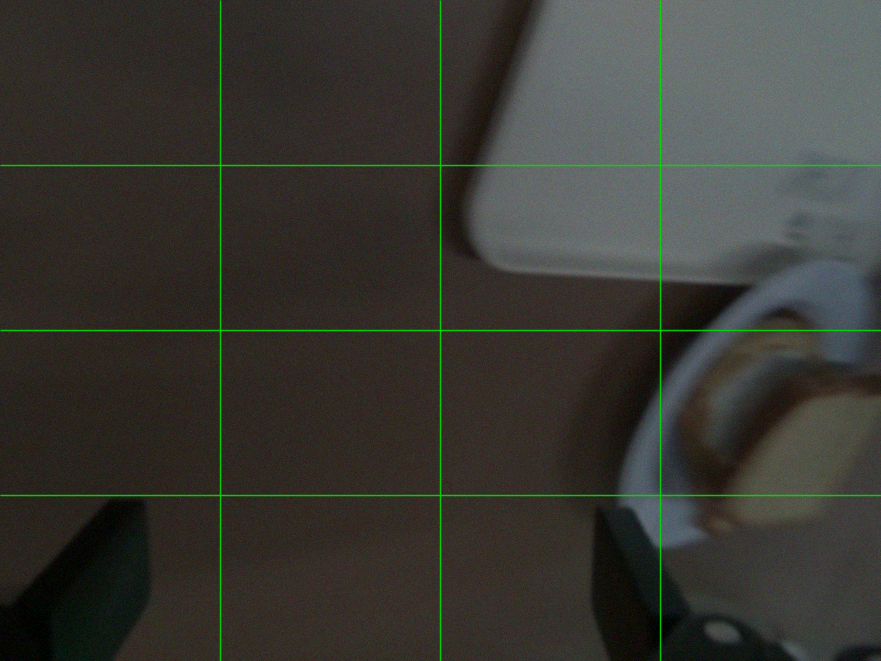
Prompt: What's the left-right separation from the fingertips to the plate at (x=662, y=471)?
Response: Right by 0.166 meters.

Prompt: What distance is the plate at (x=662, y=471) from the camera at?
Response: 0.486 meters.

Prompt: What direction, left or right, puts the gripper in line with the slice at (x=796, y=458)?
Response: Right.

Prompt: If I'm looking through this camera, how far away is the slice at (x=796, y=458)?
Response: 0.461 meters.

